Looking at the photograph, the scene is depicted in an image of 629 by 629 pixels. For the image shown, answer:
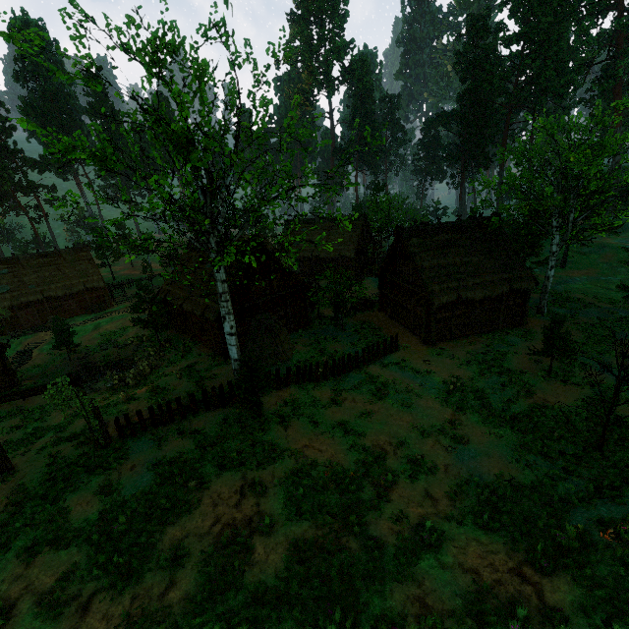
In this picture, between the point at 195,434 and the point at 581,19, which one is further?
the point at 581,19

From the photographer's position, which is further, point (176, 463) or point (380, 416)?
point (380, 416)

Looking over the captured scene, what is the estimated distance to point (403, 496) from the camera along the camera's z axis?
11.3m

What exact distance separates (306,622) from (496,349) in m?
18.9

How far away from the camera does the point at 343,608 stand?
7578 mm

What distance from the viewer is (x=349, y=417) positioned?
15992 mm

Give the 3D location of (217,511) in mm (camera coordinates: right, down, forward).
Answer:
(-3251, 6618, 10562)

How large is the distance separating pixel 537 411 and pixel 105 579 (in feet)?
56.8

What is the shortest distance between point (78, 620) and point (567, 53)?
279ft

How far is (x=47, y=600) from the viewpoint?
8.41 m

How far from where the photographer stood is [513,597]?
7.50m

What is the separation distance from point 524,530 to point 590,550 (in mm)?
1464

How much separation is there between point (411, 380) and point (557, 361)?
8.90m

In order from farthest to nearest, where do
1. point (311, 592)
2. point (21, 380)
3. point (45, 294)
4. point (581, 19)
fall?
point (581, 19) → point (45, 294) → point (21, 380) → point (311, 592)

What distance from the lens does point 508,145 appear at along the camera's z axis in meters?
23.9

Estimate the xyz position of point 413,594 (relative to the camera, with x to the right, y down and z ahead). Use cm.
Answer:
(245, 694, 780)

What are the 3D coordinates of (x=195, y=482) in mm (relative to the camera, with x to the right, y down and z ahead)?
(-4366, 6127, 11500)

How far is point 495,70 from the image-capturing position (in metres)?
56.2

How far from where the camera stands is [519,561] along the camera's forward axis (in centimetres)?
828

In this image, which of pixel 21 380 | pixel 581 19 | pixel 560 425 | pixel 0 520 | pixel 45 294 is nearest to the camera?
pixel 0 520

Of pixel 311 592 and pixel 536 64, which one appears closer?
pixel 311 592

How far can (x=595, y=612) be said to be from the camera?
7.01 m

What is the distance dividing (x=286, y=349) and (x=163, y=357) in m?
12.3
